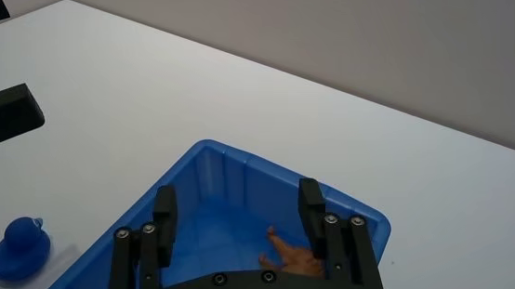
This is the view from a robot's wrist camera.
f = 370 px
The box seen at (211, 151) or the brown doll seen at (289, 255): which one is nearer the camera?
the brown doll
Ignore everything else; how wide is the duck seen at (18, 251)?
4.3 cm
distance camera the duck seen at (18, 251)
31.3 cm
